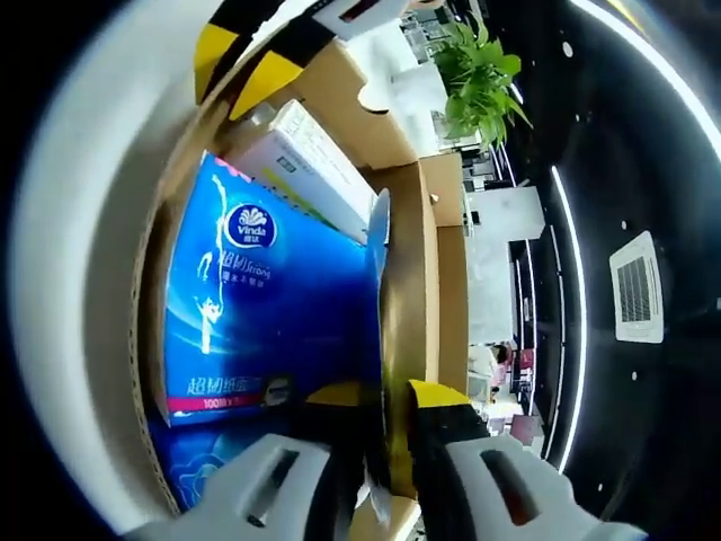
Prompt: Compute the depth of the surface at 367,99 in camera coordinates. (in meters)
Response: 0.328 meters

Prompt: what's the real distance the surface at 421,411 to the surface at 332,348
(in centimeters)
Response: 5.8 centimeters

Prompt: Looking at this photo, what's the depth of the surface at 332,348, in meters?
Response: 0.116 meters

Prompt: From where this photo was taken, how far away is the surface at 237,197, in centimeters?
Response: 7.4 centimeters

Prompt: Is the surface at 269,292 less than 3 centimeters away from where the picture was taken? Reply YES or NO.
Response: NO

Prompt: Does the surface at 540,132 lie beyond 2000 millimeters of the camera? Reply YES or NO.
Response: YES

